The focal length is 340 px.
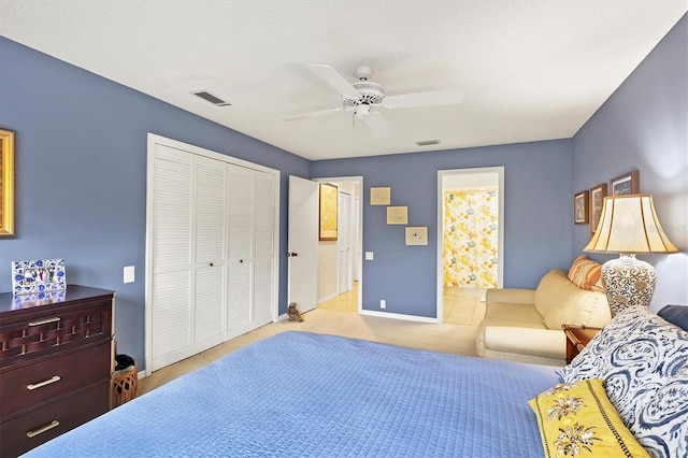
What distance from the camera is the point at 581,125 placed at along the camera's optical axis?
3607 millimetres

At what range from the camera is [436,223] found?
475cm

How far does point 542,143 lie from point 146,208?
4.49 meters

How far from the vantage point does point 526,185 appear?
14.2 feet

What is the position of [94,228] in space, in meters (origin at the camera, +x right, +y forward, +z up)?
(-1.87, 2.53, 0.00)

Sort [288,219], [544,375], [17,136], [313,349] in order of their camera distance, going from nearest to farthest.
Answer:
[544,375] < [313,349] < [17,136] < [288,219]

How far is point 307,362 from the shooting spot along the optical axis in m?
1.62

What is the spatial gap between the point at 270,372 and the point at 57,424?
1.40 metres

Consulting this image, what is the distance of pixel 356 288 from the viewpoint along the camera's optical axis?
741 cm

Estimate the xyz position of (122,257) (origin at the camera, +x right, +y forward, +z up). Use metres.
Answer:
(-1.79, 2.73, -0.23)

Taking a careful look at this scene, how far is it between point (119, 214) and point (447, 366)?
2.66m

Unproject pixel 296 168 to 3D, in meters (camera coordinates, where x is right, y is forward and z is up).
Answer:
(-0.73, 5.18, 0.93)

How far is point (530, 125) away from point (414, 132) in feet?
3.98

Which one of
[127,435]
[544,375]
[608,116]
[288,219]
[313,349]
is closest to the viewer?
[127,435]

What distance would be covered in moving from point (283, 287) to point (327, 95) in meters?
2.88

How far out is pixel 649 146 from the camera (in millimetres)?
2162

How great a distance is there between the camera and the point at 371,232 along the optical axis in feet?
16.9

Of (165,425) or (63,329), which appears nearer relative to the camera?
(165,425)

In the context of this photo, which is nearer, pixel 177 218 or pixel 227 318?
pixel 177 218

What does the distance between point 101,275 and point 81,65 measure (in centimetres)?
152

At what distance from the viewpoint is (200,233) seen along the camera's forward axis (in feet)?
11.4

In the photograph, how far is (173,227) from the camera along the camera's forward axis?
3176mm

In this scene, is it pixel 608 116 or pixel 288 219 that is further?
pixel 288 219
